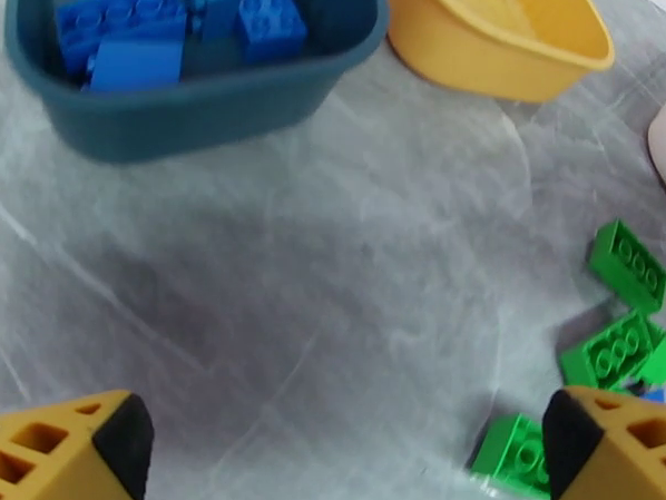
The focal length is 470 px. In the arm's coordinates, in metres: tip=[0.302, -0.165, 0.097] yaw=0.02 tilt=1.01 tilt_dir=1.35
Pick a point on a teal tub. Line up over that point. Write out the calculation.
Teal tub: pixel (207, 120)
Spot straight below the gripper: (272, 416)
Offset right in the picture: about -0.039 m
Offset up in the picture: about 0.102 m
Picture right, in the arm's axes = (cos(yaw), sin(yaw)) = (cos(0.02), sin(0.02)) = (1.000, 0.020)
Picture up, in the arm's axes = (-sin(yaw), cos(yaw)) = (-0.020, 1.000)
Move = offset right * picture right + offset up * picture up = -0.039 * (1.000, 0.020) + 0.102 * (-0.020, 1.000) = (-0.041, 0.101) m
New position = tip + move = (0.302, -0.165) + (-0.041, 0.101) = (0.261, -0.064) m
Distance to move = sqrt((-0.041)^2 + 0.101^2) = 0.109 m
Already lined up (within 0.02 m)? 0.109 >= 0.02, so no
